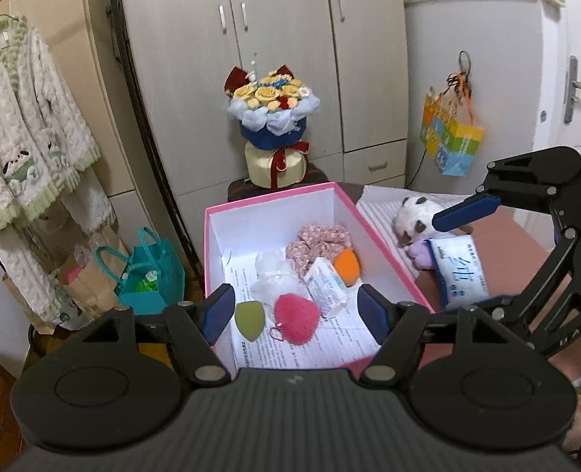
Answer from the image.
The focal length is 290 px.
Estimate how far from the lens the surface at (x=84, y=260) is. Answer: Roughly 87.8 cm from the viewpoint.
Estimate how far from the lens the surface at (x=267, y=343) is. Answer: Roughly 34.7 cm from the viewpoint.
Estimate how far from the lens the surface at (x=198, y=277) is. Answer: Roughly 125.5 cm from the viewpoint.
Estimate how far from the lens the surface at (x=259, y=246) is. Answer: Roughly 46.9 cm from the viewpoint.
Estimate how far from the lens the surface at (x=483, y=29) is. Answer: Roughly 56.3 cm from the viewpoint.
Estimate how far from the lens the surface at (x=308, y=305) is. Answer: Roughly 34.3 cm from the viewpoint.
